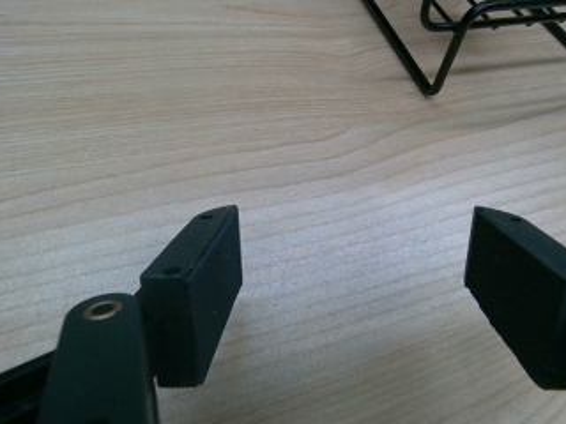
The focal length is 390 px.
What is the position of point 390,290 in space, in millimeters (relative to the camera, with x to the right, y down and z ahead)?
(35, 26, 123)

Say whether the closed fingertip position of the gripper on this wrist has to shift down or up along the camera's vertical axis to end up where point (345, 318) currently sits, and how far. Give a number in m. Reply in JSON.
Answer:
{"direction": "down", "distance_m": 0.026}

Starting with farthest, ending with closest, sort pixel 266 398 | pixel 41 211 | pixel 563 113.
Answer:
pixel 563 113
pixel 41 211
pixel 266 398

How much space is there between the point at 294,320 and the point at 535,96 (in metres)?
0.165

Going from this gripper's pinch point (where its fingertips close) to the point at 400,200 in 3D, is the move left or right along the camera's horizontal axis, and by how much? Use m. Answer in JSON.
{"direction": "right", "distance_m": 0.024}

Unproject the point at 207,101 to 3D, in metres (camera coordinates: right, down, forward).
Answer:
(-0.031, -0.046, 0.164)

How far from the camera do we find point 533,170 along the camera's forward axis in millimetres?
154

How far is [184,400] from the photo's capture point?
10.5 cm

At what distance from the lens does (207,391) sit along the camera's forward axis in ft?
0.348

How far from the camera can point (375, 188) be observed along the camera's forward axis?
14.5cm

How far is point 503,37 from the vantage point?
0.204 m

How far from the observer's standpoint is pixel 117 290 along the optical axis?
0.120 m

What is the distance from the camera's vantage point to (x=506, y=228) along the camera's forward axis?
82mm

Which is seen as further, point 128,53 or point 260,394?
point 128,53

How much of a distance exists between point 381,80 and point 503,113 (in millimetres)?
60

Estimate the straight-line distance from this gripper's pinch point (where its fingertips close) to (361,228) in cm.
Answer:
2.4

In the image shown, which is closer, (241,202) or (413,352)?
(413,352)

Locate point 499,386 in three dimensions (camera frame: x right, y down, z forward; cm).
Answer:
(6.5, 5.2, 10.8)

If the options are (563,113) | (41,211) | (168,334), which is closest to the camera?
(168,334)

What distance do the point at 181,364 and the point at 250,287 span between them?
4.9 cm

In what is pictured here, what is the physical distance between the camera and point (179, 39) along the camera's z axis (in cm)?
18.5

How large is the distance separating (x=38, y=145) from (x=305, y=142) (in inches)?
3.86

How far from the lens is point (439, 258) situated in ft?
0.426

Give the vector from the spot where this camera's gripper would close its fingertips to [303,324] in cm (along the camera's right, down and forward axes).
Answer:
(-1.4, 2.6, 0.4)

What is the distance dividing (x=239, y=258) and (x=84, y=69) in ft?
0.378

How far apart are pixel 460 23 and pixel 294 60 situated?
0.244 feet
